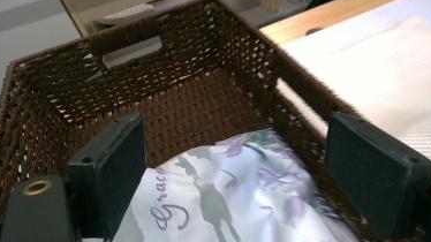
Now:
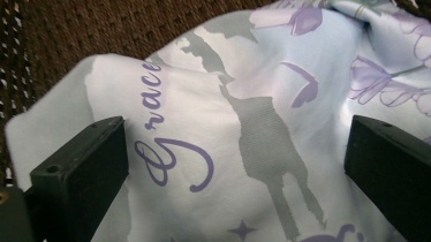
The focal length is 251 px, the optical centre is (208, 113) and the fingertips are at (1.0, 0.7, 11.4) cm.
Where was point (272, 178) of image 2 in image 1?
[215, 221]
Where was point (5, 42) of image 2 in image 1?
[55, 152]
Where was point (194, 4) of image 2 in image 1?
[181, 136]
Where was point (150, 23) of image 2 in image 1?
[153, 147]
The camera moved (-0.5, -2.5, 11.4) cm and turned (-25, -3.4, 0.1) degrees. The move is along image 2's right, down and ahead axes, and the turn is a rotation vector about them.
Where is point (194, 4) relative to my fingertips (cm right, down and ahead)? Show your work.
Match in image 1: (181, 136)
Lens distortion: small, but there's too little parallax to triangulate reliably
Estimated depth ≈ 19.2 cm
Right of the camera = (x − centre x) × depth ÷ focal length = (194 − 208) × 19.2 ÷ 251 = -1.1 cm
Down from the camera = (y − centre y) × depth ÷ focal length = (4 − 113) × 19.2 ÷ 251 = -8.3 cm
Offset = (right, down, depth) − fingertips = (-1.1, -8.3, 19.2) − (1.0, 0.7, 11.4) = (-2.1, -9.0, 7.8) cm
Would closing now pinch that exact spot? no
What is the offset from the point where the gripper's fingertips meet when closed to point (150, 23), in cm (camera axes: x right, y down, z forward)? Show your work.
Match in image 1: (153, 147)
Lens distortion: small
Corrected for the turn = (153, 147) rotated by (25, 3.4, -0.1) degrees = (167, 35)
Disparity in x = 167 − 150 = 17 px
Pixels from centre = 167 − 208 = -41 px
Depth = (focal length × move right − pixels from centre × move ahead) ÷ disparity = (251 × (-0.5) − (-41) × 11.4) ÷ 17 = (-125.5 − (-467.4)) ÷ 17 = 341.9 ÷ 17 = 20.1 cm
Right of the camera = (x − centre x) × depth ÷ focal length = (150 − 208) × 20.1 ÷ 251 = -4.6 cm
Down from the camera = (y − centre y) × depth ÷ focal length = (23 − 113) × 20.1 ÷ 251 = -7.2 cm
Offset = (right, down, depth) − fingertips = (-4.6, -7.2, 20.1) − (1.0, 0.7, 11.4) = (-5.6, -7.9, 8.7) cm
Would closing now pinch that exact spot? no
